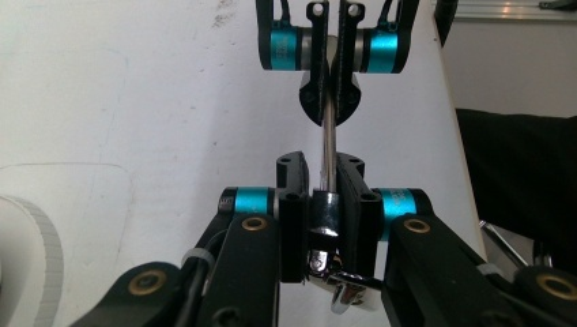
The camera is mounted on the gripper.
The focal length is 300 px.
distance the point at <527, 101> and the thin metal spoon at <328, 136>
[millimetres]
approximately 1113 millimetres
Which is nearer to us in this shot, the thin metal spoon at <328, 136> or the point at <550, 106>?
the thin metal spoon at <328, 136>
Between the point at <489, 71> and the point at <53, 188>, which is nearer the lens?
the point at <53, 188>
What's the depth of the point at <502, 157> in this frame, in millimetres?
approximately 331 millimetres
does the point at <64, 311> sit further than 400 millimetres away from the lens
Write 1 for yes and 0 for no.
0
